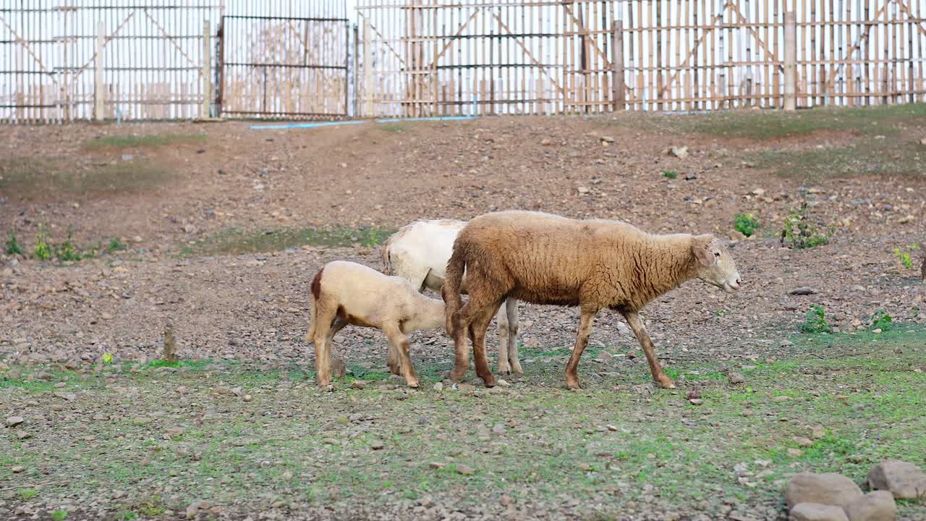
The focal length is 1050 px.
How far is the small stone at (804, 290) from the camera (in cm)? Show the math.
Endpoints: (788, 292), (816, 292)
Actual size ≈ 33.9 cm
Apparent size = 816 - 788 = 28 px
Distance from the camera = focal length · actual size / apparent size = 1050 · 33.9 / 28 = 1271.2 cm
